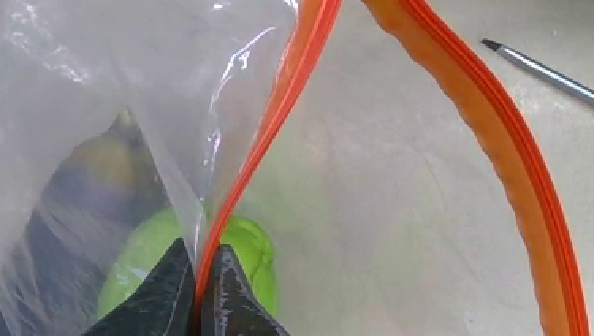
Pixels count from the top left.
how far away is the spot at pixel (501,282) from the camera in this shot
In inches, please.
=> ~14.4 in
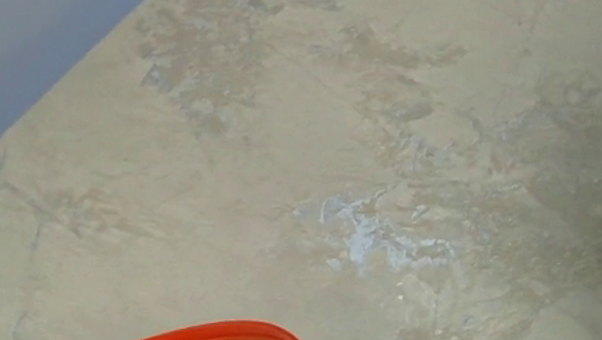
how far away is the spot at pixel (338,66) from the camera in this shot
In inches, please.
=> ~13.6 in
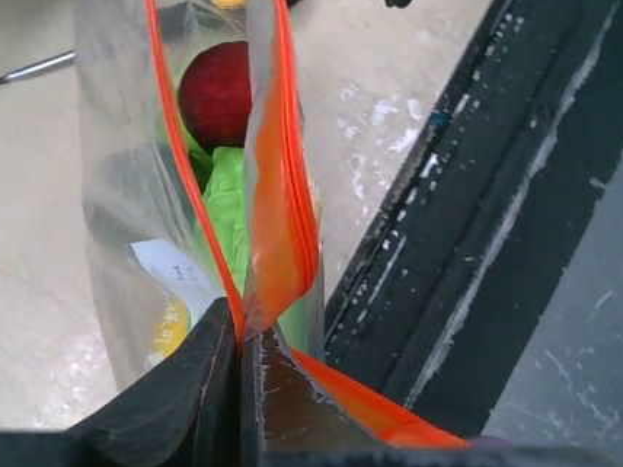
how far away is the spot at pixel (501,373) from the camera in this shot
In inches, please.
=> ~15.7 in
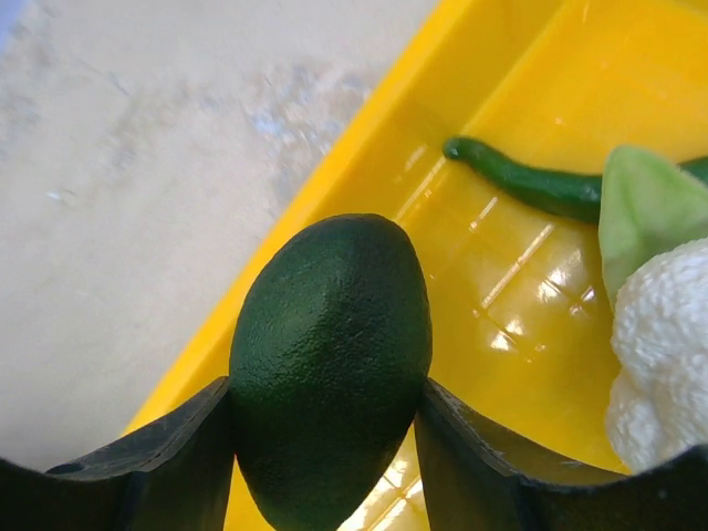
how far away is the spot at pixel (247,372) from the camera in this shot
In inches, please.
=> ~4.7 in
